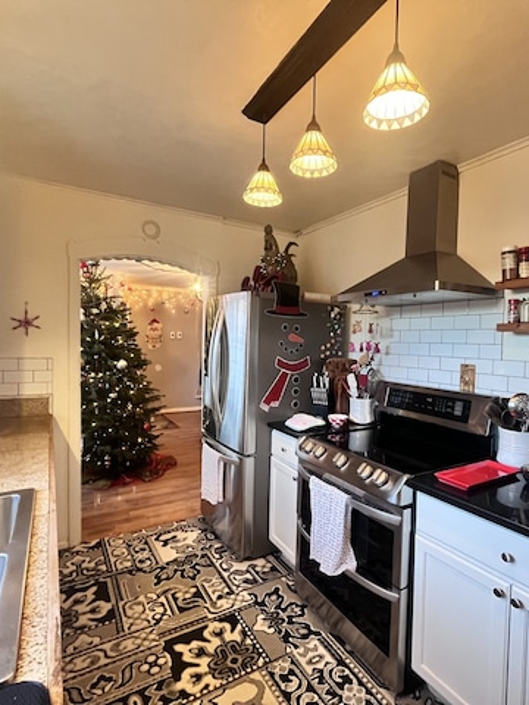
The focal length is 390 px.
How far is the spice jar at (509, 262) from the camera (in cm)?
184.9
